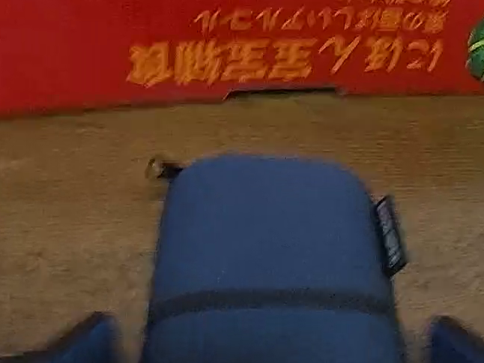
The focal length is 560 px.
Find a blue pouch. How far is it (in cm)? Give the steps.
Pixel: (270, 286)
Edge pixels: (146, 318), (397, 315)
Size in pixels = √((397 − 146)² + (318 − 315)²) = 251 px
Actual size ≈ 6.5 cm
Depth = focal length × actual size ÷ size in pixels = 560 × 6.5 ÷ 251 = 14.5 cm
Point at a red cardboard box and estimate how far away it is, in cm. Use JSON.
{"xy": [244, 46], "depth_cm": 25.0}
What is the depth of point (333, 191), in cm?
17.1
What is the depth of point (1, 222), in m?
0.197
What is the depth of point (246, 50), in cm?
25.1
